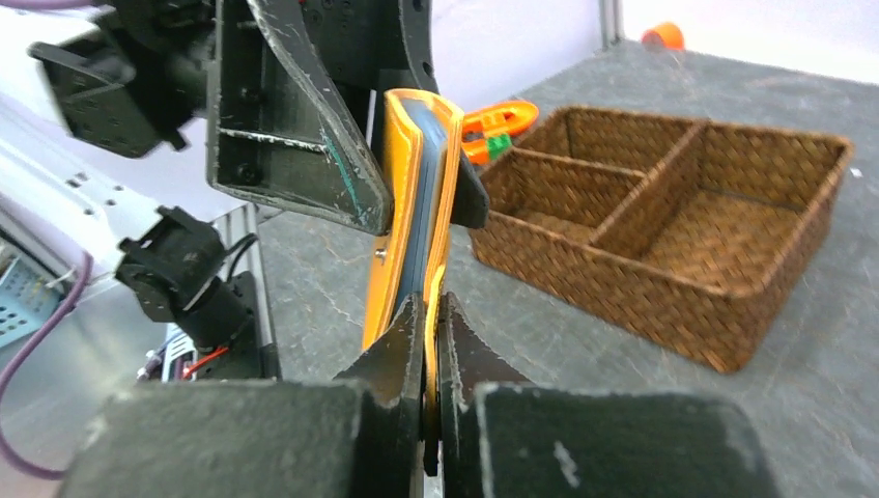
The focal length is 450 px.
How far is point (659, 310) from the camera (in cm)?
31.2
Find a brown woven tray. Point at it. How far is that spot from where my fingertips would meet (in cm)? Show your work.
Where the fingertips would meet: pixel (432, 301), depth ≈ 15.0 cm
Brown woven tray: pixel (660, 215), depth ≈ 39.7 cm
Forward = object depth - fingertip depth = 39.7 - 15.0 = 24.7 cm
Right of the fingertips ≈ 20.0 cm
Down from the fingertips ≈ -4.8 cm
Distance = √(forward² + right² + down²) = √(24.7² + 20.0² + (-4.8)²) = 32.1 cm
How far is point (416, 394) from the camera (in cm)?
7.1
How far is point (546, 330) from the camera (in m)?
0.379
